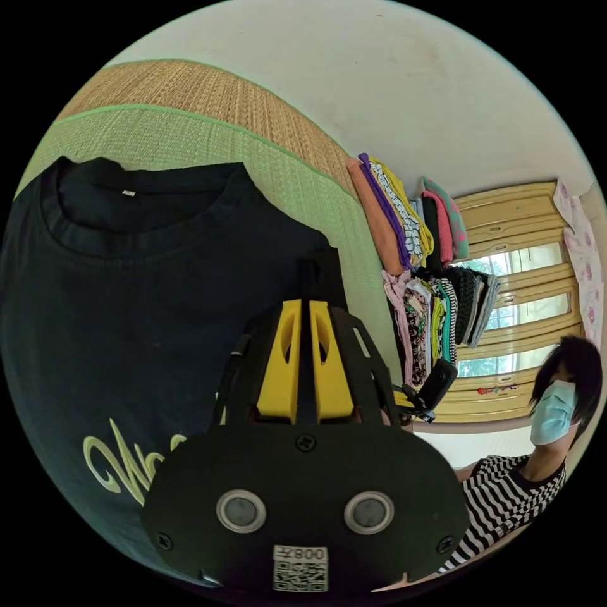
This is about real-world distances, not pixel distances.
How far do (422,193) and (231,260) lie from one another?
1539mm

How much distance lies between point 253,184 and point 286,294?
20.2 cm

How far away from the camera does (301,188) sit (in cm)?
39.8

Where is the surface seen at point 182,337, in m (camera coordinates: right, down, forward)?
(-0.145, 0.034, 0.180)

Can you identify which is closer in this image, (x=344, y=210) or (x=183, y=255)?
(x=183, y=255)

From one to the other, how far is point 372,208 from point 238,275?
70.0cm

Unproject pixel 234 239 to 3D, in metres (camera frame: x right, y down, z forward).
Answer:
(-0.107, -0.105, 0.246)

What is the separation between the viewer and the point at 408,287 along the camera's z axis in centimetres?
81.4

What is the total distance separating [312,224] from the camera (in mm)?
414

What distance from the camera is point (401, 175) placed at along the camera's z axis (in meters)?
0.964

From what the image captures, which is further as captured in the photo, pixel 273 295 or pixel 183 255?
pixel 273 295

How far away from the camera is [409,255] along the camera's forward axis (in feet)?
2.123

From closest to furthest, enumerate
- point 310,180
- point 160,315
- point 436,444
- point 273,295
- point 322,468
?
point 322,468, point 160,315, point 273,295, point 310,180, point 436,444

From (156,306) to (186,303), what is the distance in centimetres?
3.8

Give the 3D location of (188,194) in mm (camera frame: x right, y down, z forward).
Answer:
(-164, -161, 186)

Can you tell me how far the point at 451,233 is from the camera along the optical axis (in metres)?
0.976

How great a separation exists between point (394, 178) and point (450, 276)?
2.940 feet

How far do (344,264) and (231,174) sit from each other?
0.366 m

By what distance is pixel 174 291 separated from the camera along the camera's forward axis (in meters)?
0.179

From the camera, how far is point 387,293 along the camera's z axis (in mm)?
751

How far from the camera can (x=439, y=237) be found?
3.357ft

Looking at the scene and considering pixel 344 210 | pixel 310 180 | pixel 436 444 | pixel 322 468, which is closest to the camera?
pixel 322 468

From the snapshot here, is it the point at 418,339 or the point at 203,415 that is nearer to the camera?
the point at 203,415
